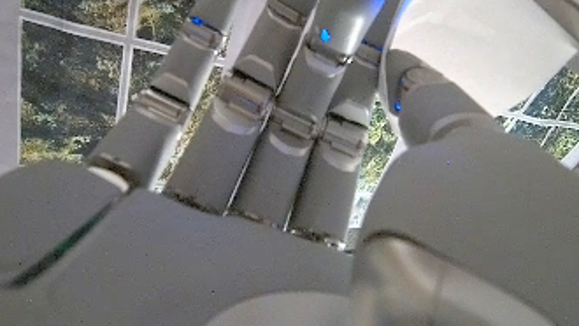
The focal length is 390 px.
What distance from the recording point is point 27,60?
18.71 inches

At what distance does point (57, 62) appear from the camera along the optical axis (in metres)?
0.48

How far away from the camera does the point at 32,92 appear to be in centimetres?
49.7

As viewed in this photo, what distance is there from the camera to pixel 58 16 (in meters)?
0.45

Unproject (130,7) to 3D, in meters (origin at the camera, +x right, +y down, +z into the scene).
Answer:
(-0.188, -0.172, 0.459)

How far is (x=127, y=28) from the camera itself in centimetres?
47.1

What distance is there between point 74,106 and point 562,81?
856 millimetres

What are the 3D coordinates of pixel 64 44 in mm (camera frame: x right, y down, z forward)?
(-269, -133, 471)

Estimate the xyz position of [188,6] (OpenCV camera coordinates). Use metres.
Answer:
(-0.123, -0.178, 0.468)

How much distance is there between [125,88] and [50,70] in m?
0.09

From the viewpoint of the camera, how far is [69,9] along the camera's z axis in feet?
1.48

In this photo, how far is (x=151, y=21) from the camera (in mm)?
471

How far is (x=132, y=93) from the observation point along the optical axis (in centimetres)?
51.8

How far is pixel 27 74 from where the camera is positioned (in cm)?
48.4
